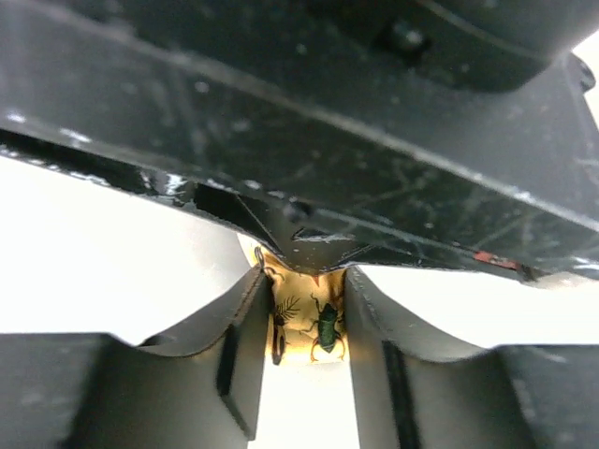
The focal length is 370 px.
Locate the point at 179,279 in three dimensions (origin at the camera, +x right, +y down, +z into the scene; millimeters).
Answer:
(-53, 23, 155)

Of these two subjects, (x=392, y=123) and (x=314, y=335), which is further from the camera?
(x=314, y=335)

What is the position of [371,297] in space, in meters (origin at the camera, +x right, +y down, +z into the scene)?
(0.019, 0.021, 0.105)

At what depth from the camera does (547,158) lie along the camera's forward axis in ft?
0.13

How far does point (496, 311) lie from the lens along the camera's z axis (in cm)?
15.2

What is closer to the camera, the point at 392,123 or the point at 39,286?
the point at 392,123

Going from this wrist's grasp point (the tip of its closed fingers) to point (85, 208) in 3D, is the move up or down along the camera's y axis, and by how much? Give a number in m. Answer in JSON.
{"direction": "up", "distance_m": 0.026}

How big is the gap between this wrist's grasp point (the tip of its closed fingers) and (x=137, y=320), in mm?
77

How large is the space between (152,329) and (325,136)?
0.15 metres

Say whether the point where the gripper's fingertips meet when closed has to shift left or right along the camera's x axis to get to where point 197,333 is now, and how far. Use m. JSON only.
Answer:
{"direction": "left", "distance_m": 0.024}

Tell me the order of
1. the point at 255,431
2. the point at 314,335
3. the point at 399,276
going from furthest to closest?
the point at 399,276, the point at 314,335, the point at 255,431

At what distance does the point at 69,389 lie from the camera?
0.03m

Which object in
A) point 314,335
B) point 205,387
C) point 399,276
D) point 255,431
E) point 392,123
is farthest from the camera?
point 399,276

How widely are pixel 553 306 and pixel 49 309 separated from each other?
0.22 metres

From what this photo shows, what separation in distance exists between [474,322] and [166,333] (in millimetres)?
127

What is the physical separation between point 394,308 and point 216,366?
0.05 m

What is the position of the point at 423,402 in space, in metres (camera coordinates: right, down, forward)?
(0.018, 0.027, 0.054)

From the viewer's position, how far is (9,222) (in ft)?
0.51

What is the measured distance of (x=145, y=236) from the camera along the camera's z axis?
15.4cm

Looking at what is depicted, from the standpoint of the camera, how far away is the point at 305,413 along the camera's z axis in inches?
6.26

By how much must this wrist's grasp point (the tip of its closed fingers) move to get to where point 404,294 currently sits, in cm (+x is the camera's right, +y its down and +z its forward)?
(4.1, 1.0, 0.4)

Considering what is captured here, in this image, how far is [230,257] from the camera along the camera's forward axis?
0.15 m

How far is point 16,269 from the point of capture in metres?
0.16

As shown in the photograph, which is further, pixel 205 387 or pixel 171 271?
pixel 171 271

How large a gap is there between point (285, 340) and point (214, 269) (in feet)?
0.15

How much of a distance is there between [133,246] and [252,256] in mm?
52

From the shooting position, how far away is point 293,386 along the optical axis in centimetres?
15.8
